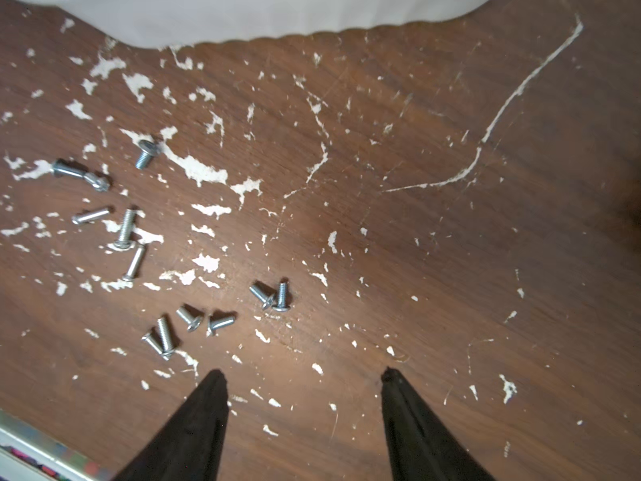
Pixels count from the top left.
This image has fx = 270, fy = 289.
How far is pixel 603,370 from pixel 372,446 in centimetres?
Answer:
14.6
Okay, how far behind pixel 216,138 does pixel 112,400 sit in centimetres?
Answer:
3.1
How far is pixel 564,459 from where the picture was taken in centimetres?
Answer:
18.7
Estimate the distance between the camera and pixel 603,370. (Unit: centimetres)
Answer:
17.5
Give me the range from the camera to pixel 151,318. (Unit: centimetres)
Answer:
17.2
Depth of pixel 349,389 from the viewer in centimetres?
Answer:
17.9
